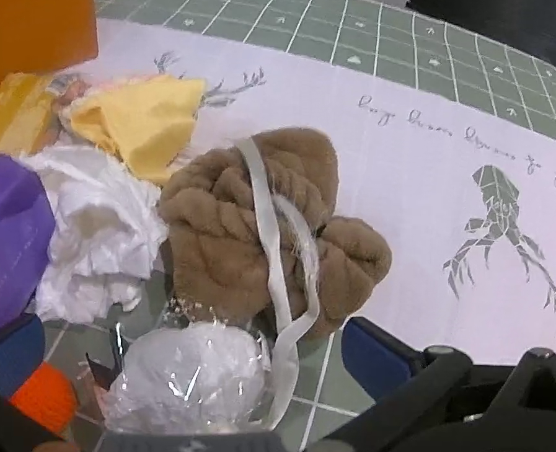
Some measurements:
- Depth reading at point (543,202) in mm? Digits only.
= 367
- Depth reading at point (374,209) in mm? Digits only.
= 326
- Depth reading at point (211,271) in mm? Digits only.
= 225
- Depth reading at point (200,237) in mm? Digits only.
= 233
